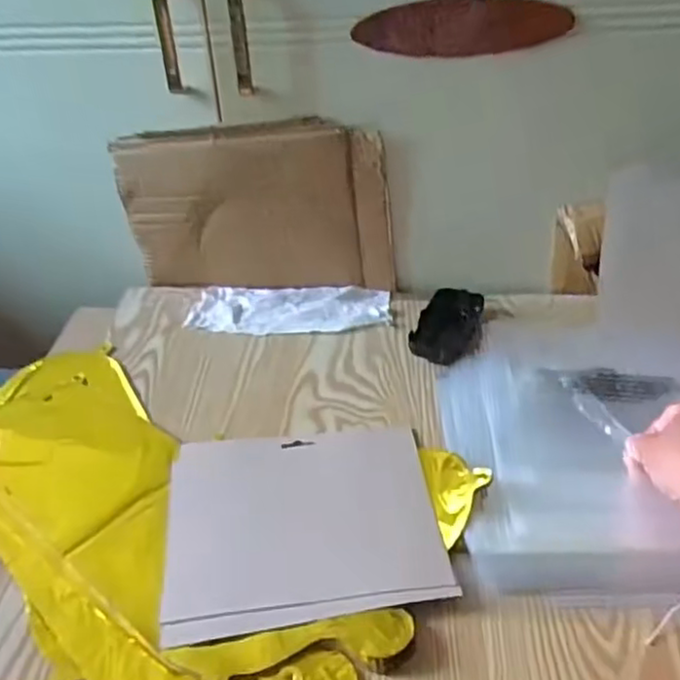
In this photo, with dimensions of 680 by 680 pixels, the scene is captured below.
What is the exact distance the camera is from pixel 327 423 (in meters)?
0.604

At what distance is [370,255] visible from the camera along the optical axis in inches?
29.76

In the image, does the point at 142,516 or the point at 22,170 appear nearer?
the point at 142,516

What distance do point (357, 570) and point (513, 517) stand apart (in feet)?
0.392

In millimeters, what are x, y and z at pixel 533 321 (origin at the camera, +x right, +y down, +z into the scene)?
(201, -20, 710)

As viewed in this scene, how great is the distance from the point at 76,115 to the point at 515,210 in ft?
2.004

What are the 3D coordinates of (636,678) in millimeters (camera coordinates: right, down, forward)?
(176, 201, 406)

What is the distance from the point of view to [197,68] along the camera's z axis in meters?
0.663

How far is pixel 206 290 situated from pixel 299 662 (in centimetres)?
46.0

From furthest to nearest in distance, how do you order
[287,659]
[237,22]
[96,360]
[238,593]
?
[96,360], [237,22], [238,593], [287,659]

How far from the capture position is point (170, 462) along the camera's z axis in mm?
565

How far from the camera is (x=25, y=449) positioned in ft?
1.923

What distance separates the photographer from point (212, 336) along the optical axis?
2.361ft

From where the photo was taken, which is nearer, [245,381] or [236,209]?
[245,381]

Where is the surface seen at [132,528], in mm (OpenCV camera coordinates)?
(-156, 141, 512)

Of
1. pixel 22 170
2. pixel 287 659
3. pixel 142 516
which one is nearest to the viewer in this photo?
pixel 287 659

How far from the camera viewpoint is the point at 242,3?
1.998ft

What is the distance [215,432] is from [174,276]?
270 millimetres

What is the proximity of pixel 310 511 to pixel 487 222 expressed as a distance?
403mm

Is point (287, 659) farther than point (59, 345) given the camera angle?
No

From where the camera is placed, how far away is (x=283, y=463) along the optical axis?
56.2cm

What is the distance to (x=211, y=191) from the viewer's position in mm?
742

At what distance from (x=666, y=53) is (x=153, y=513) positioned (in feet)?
2.039
